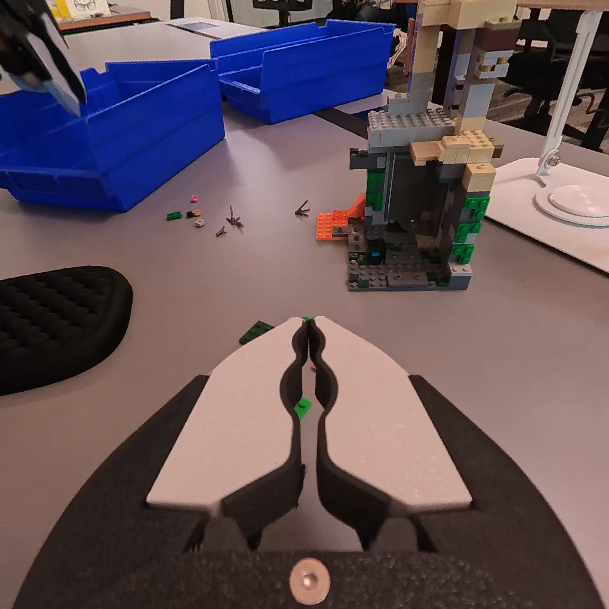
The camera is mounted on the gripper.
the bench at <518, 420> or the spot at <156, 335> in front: bench at <518, 420>
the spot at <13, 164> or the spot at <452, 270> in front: spot at <452, 270>
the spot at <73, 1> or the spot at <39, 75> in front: spot at <39, 75>
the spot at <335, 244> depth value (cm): 34.8
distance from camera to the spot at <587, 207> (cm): 33.7
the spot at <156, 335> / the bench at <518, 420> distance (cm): 26.0
